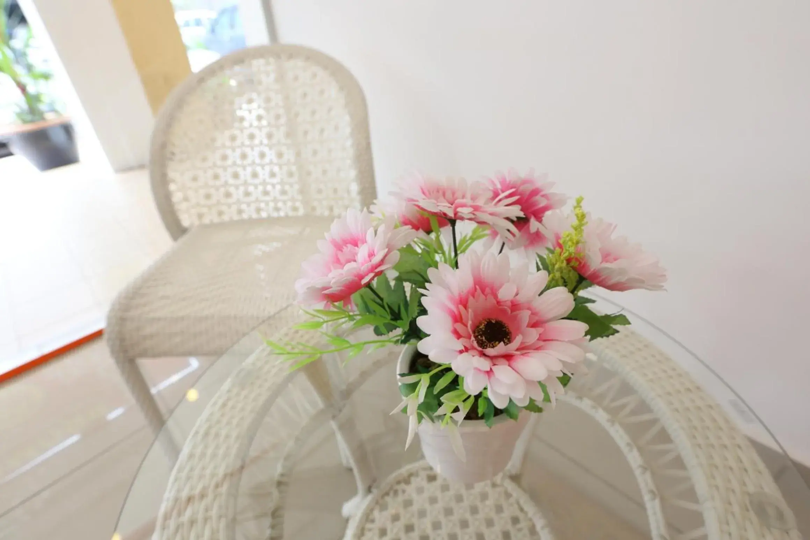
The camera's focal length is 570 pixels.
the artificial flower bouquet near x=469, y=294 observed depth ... 0.37 metres
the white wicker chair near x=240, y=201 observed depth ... 0.97 metres
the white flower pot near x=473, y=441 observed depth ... 0.44 metres
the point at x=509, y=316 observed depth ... 0.37 metres
